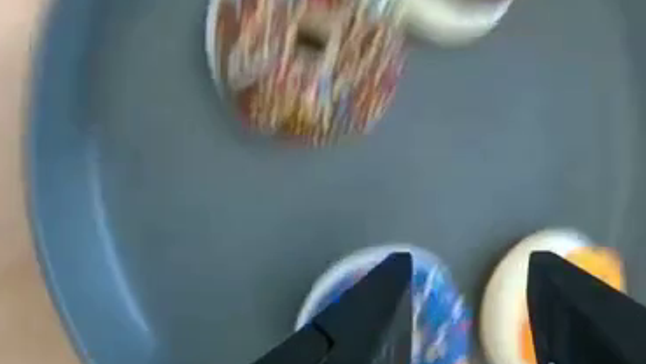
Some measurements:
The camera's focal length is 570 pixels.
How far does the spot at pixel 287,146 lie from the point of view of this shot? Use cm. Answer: 15.6 cm
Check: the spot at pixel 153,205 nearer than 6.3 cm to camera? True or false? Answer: false
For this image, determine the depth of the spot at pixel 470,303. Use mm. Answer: 185 mm
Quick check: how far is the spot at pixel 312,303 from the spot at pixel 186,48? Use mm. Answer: 74 mm
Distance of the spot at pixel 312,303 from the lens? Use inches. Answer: 6.2 in
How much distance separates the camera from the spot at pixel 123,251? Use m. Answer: 0.144 m
